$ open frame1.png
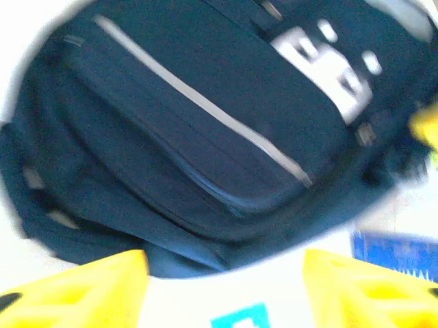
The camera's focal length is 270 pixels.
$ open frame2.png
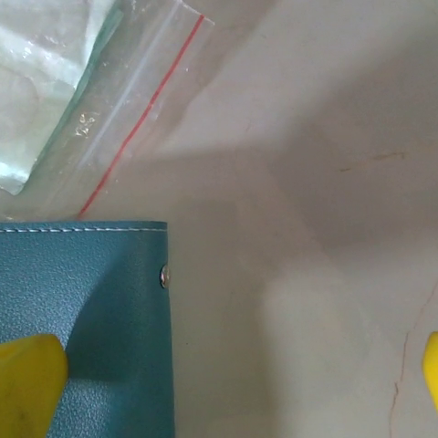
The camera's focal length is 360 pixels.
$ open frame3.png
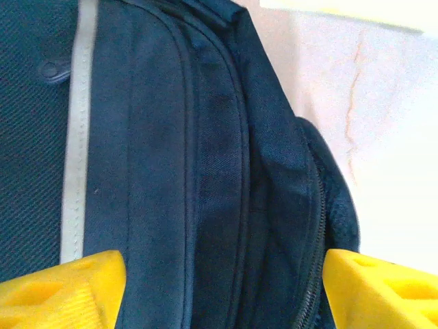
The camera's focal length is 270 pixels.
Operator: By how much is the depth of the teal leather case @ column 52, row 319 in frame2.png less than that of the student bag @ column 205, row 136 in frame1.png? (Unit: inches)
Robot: 5.4
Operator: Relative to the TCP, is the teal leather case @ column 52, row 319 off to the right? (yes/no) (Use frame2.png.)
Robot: No.
